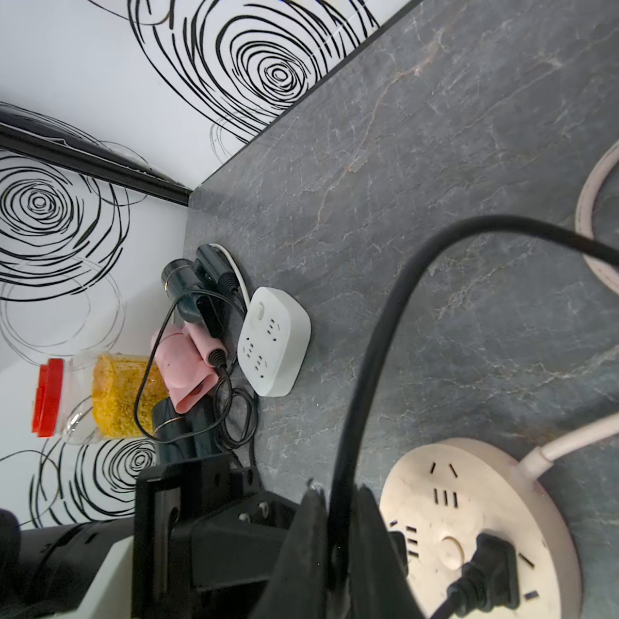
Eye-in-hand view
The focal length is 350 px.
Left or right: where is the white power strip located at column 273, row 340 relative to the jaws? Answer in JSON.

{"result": "left"}

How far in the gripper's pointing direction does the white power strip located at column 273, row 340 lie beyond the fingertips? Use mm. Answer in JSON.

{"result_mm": 246}

